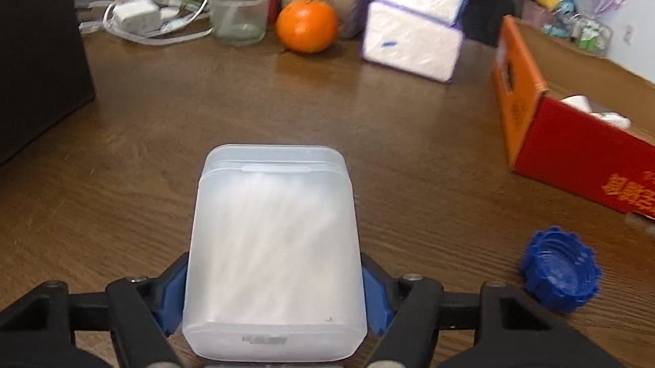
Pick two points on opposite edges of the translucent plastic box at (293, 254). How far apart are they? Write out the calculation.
Physical size: about 5.7 cm
Opposite edges: (188, 251), (360, 256)
Size in the image = sqrt((360 - 188)^2 + (256 - 251)^2) = 172 px
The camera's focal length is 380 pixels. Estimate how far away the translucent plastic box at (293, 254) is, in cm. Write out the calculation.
Depth = focal length * physical size / size in the image = 380 * 5.7 / 172 = 12.6 cm
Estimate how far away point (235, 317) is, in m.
0.108
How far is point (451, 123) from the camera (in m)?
0.310
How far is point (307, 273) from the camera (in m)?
0.117
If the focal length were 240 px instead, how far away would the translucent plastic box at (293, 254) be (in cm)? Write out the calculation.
Depth = focal length * physical size / size in the image = 240 * 5.7 / 172 = 8.0 cm
